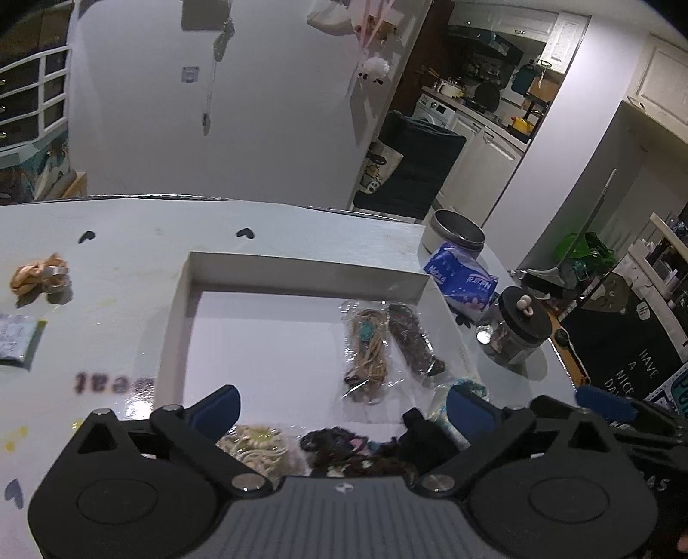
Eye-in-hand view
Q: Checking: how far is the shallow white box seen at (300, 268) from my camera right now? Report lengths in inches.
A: 15 inches
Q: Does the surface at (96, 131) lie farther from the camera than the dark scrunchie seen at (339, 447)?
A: Yes
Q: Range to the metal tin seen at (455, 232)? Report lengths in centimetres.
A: 56 centimetres
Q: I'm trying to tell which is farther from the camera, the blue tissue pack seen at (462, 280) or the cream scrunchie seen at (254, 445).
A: The blue tissue pack
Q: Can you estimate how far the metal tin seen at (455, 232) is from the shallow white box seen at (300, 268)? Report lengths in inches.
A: 13 inches
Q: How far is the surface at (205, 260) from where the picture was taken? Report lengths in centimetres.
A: 34 centimetres
